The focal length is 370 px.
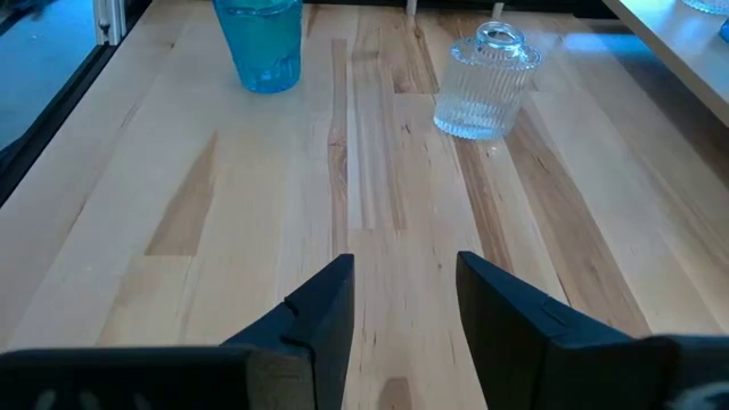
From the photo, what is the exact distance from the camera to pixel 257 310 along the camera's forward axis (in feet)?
0.68

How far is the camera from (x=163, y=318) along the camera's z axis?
0.20 metres

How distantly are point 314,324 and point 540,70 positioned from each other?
1.328 ft

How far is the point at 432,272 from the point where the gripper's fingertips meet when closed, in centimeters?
12.5

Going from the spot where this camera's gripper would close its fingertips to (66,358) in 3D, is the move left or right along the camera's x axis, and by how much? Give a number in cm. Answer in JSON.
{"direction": "left", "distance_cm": 3.9}

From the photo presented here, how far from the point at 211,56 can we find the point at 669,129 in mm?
440

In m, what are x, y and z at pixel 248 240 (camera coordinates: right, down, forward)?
(-0.078, 0.023, 0.236)

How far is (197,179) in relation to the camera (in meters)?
0.27

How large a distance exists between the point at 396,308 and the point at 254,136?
179mm

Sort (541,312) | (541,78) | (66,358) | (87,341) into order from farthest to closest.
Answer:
(541,78) → (87,341) → (541,312) → (66,358)

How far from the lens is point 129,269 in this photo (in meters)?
0.22

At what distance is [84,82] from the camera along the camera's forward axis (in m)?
0.33

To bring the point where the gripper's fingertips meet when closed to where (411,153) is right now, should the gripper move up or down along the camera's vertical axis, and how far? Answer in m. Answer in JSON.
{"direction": "up", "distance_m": 0.060}

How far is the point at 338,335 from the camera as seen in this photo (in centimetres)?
7.8

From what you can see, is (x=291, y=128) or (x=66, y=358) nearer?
(x=66, y=358)

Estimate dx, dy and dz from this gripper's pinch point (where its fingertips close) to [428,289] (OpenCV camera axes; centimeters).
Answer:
(2.4, 3.3, 11.3)

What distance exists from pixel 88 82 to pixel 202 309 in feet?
0.86

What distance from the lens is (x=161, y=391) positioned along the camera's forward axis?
0.116 ft

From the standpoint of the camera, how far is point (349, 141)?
299 millimetres

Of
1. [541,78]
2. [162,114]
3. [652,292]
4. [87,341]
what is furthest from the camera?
[541,78]

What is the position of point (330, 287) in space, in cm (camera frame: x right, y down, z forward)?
(-0.9, 1.8, 8.0)

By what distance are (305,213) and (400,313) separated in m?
0.09

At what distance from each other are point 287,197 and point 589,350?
22.8 cm

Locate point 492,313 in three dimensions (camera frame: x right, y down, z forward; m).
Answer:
(0.026, 0.023, 0.078)

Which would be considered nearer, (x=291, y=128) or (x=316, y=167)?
(x=316, y=167)

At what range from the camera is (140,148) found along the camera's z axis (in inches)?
11.08

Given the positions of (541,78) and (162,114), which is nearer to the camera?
(162,114)
